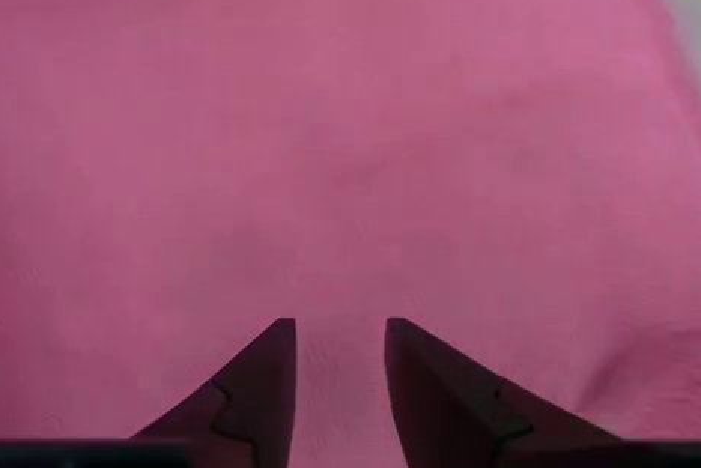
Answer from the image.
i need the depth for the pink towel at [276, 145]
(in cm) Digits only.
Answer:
14.0
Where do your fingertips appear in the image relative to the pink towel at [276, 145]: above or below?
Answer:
below
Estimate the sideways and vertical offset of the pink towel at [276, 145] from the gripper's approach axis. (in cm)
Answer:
left: 1.8, up: 3.5
